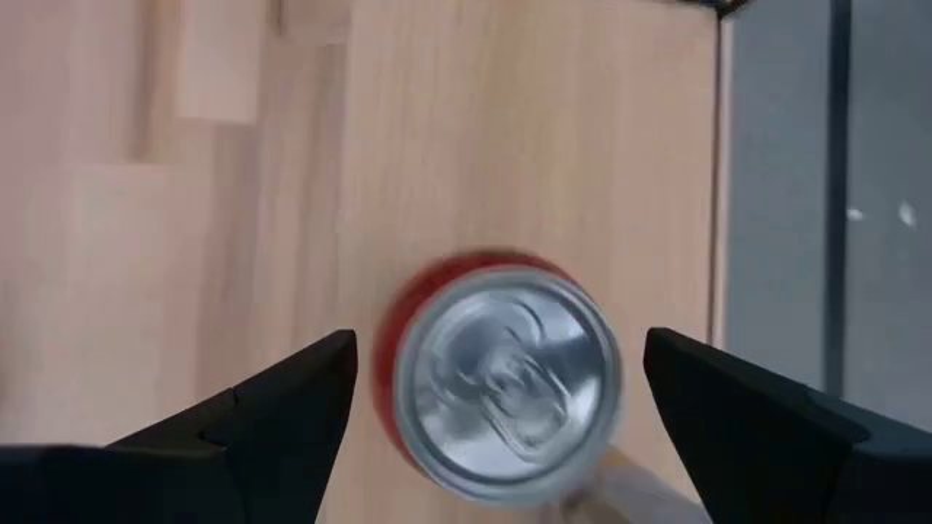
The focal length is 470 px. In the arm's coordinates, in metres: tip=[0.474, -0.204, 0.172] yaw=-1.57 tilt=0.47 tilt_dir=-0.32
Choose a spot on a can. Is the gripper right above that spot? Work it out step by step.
Can: at (484, 326)
Where the gripper would land: (456, 327)
Gap right in the image ≈ 0.011 m
Gap up in the image ≈ 0.000 m
Image right, in the arm's axes = (cos(yaw), sin(yaw)) = (cos(-1.57), sin(-1.57)) = (0.001, -1.000)
Image up, in the arm's axes = (-sin(yaw), cos(yaw)) = (1.000, 0.001)
Move = gap right × image right + gap up × image up = 0.011 × (0.001, -1.000) + 0.000 × (1.000, 0.001) = (0.000, -0.011) m
Target = tip + move = (0.474, -0.204) + (0.000, -0.011) = (0.474, -0.215) m
Length of the move = √(0.000² + (-0.011)²) = 0.011 m
Lined up (within 0.02 m)? 0.011 < 0.02, so yes
